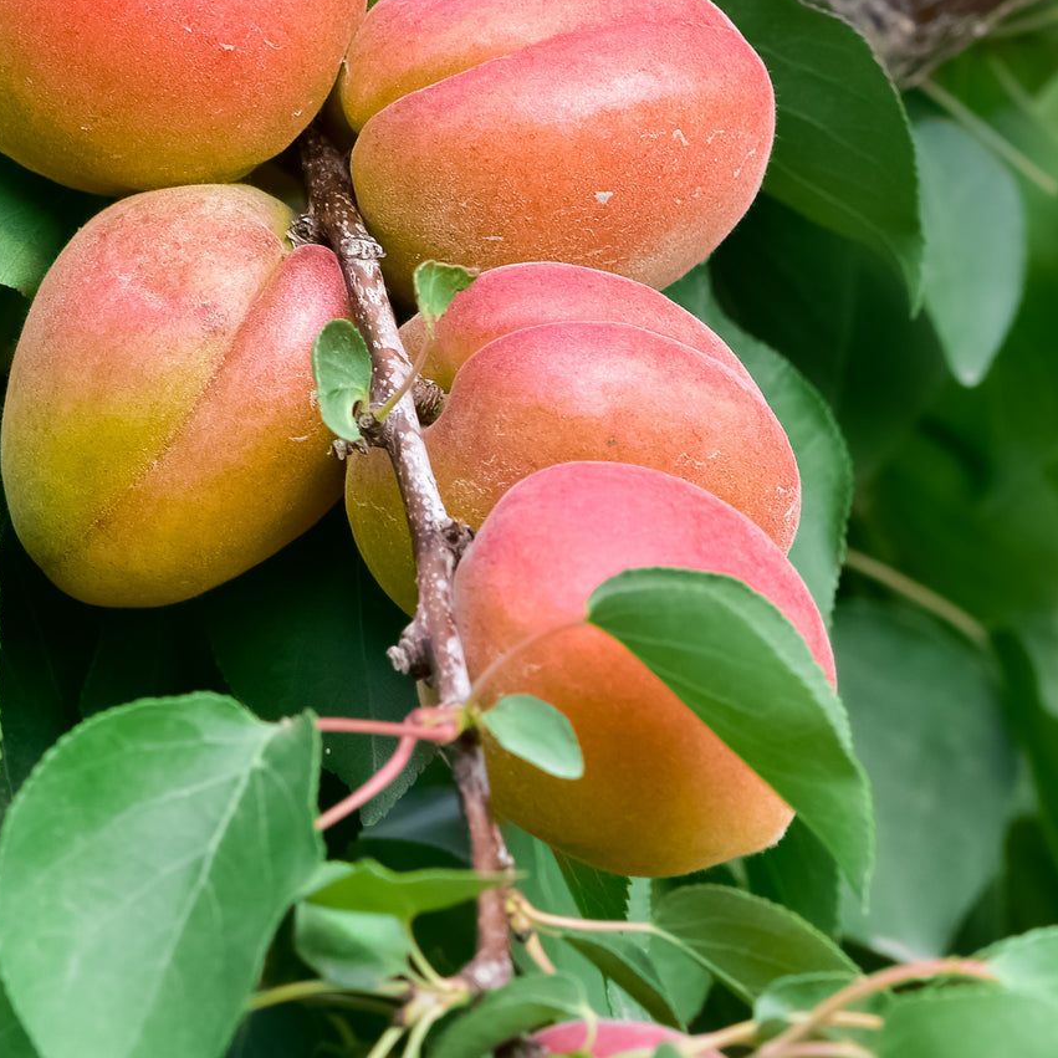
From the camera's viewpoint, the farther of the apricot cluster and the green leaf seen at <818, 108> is the green leaf.
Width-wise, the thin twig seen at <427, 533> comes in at 0.004 metres.
